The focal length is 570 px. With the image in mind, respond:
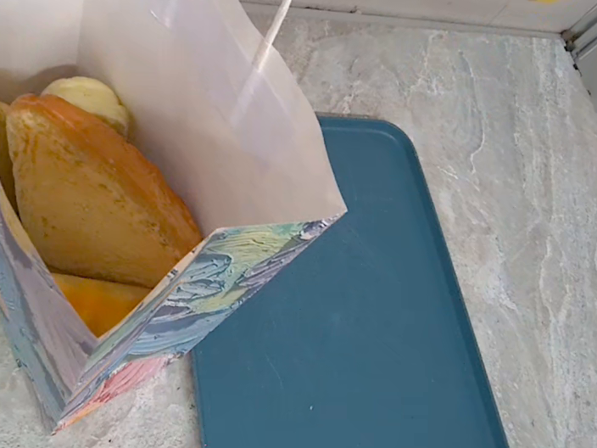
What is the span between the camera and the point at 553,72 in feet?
2.65

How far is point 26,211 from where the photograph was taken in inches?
12.61

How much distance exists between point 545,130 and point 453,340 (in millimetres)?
324

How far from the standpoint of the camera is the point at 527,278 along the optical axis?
25.21 inches

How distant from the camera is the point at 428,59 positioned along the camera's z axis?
713mm

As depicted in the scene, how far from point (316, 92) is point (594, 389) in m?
0.38

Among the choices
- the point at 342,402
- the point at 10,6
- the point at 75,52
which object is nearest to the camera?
the point at 10,6

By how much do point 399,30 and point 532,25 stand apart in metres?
0.24

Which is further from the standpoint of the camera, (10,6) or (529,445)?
(529,445)

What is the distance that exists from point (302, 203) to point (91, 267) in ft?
0.54

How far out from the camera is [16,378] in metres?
0.39

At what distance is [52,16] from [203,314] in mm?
193

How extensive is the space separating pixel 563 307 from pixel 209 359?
39.0cm

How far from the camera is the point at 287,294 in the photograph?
1.651 feet

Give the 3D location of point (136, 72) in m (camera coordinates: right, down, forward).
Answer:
(-0.104, -0.089, 0.343)

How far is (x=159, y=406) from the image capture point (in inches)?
16.99

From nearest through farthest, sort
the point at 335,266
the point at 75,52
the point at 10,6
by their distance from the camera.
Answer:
the point at 10,6, the point at 75,52, the point at 335,266

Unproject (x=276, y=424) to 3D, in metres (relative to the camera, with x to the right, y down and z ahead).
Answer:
(-0.021, 0.145, 0.460)

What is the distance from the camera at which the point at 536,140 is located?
0.74 m

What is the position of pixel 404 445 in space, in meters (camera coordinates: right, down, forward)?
(0.081, 0.167, 0.502)

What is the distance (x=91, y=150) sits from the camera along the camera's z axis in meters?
0.30

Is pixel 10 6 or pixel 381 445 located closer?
pixel 10 6

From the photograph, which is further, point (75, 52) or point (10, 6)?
point (75, 52)
